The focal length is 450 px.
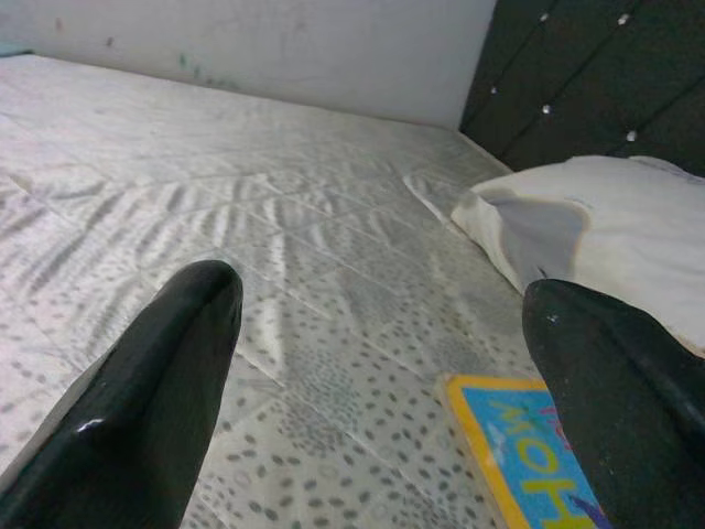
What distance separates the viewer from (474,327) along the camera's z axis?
0.484 m

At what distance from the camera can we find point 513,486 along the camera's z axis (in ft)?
1.030

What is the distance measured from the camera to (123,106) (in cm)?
91.1

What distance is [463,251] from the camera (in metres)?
0.652

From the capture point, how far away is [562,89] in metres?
0.948

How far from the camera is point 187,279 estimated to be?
86 mm

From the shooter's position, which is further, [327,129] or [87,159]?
[327,129]

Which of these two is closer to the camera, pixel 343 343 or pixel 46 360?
pixel 46 360

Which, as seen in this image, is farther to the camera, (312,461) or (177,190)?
(177,190)

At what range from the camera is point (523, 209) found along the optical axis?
0.574 m

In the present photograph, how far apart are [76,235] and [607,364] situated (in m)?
0.523

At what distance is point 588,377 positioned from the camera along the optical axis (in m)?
0.077

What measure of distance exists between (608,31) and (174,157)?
2.693 ft

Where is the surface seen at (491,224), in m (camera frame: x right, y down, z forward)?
(0.188, -0.057, 0.629)

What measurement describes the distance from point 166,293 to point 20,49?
4.663 feet

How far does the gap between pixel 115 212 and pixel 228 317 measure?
0.514 metres

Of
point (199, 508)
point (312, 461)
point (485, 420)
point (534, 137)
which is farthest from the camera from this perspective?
point (534, 137)

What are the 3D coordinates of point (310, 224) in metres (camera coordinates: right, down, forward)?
(-0.065, -0.056, 0.614)

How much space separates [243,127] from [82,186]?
0.454 meters

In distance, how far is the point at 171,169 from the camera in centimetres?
67.7

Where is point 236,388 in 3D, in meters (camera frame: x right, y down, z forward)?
(-0.091, 0.093, 0.336)

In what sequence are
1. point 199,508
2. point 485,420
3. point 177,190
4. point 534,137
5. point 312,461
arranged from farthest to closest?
1. point 534,137
2. point 177,190
3. point 485,420
4. point 312,461
5. point 199,508

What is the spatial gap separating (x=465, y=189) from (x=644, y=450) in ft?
2.895
